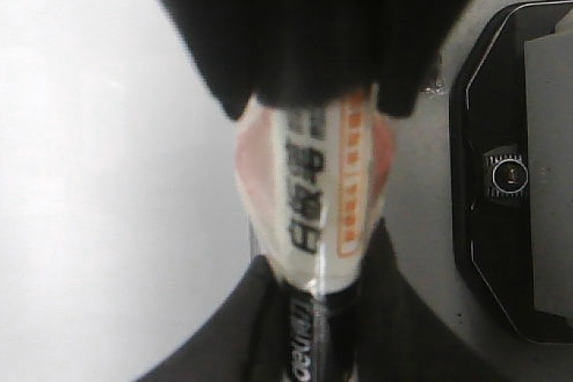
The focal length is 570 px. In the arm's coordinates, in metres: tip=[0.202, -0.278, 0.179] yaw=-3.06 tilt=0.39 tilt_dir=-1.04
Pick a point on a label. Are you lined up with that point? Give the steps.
Label: pixel (318, 195)
Going straight down, the gripper lands at: (322, 333)
Gap right in the image ≈ 0.002 m
Gap up in the image ≈ 0.029 m
Image right, in the arm's axes = (cos(yaw), sin(yaw)) = (cos(-3.06), sin(-3.06)) = (-0.997, -0.082)
Image up, in the arm's axes = (-sin(yaw), cos(yaw)) = (0.082, -0.997)
Move = gap right * image right + gap up * image up = 0.002 * (-0.997, -0.082) + 0.029 * (0.082, -0.997) = (0.000, -0.029) m
New position = tip + move = (0.202, -0.278) + (0.000, -0.029) = (0.202, -0.307) m
Distance to move = sqrt(0.000^2 + (-0.029)^2) = 0.029 m
Lined up (within 0.02 m)? 0.029 >= 0.02, so no
